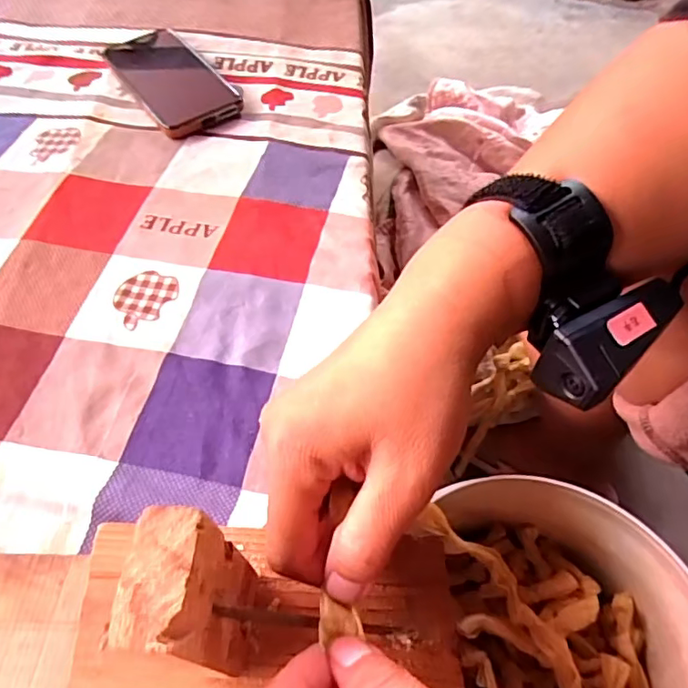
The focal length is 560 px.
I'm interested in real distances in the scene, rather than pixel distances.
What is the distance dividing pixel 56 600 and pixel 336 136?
40.5 centimetres

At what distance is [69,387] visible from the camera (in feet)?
1.151

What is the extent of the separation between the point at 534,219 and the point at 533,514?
33.8 centimetres

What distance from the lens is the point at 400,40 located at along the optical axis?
125.9 cm

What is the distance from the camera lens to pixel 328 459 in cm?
20.5

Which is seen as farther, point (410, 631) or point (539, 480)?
point (539, 480)

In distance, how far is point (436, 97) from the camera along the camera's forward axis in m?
1.007

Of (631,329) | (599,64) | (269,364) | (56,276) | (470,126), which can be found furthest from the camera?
(599,64)

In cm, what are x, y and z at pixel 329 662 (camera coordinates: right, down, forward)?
(-0.5, 11.2, 19.6)

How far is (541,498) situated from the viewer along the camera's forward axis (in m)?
0.456

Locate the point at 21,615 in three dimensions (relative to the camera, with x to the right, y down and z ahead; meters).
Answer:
(-0.151, 0.127, 0.262)

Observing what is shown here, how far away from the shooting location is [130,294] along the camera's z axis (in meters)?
0.396

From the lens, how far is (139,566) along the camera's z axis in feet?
0.553

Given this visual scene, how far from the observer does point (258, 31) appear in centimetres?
59.5

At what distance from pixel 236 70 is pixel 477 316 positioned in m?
0.457

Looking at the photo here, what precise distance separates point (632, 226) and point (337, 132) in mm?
323

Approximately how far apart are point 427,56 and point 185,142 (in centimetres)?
96.8

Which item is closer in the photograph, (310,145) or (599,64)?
(310,145)

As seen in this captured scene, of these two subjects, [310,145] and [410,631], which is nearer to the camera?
[410,631]

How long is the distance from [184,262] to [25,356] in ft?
0.404

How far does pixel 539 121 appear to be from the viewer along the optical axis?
1.055 m

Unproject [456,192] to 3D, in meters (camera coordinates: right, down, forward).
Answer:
(0.160, -0.216, 0.798)

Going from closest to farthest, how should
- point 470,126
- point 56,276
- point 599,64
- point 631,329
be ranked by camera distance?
point 631,329, point 56,276, point 470,126, point 599,64
